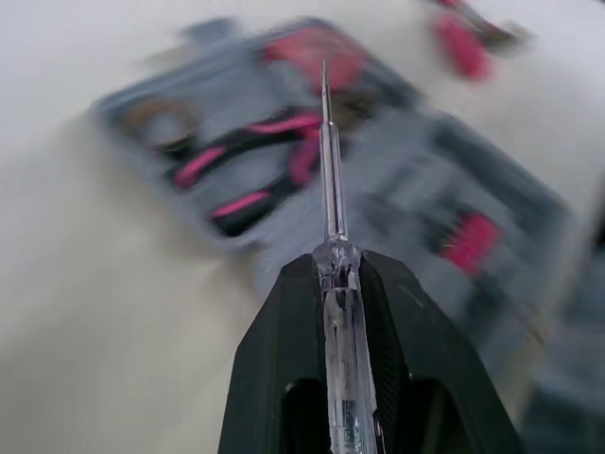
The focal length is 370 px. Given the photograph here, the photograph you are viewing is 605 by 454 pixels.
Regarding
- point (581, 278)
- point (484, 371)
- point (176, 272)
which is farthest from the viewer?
point (581, 278)

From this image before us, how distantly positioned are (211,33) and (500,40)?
0.984 feet

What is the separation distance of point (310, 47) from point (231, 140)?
0.113m

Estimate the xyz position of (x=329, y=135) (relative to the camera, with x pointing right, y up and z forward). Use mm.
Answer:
(9, 31, 125)

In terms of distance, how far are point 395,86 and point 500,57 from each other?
16.9 centimetres

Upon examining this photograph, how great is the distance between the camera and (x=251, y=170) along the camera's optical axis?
0.675 ft

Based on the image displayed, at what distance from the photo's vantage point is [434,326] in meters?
0.066

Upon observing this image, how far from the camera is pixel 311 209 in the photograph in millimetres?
199

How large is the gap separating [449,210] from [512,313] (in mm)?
70

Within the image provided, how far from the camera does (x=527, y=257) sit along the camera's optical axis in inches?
8.82

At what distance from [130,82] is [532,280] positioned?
0.282 meters

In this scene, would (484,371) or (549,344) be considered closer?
(484,371)

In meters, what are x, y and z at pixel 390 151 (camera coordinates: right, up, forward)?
(0.056, 0.049, 0.238)

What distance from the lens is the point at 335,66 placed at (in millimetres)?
265

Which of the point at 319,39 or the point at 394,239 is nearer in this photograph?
the point at 394,239

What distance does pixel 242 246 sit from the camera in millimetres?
181

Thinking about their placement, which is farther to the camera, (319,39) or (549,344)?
(319,39)

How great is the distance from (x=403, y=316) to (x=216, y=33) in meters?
0.259

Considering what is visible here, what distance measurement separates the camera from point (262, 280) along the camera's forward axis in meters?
0.175

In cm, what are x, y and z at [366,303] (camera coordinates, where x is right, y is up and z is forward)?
(1.4, -1.7, 8.5)

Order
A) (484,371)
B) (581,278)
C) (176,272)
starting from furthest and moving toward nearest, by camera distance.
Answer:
(581,278) → (176,272) → (484,371)

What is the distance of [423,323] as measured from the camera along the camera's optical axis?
0.066 meters

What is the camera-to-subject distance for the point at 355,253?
98 millimetres
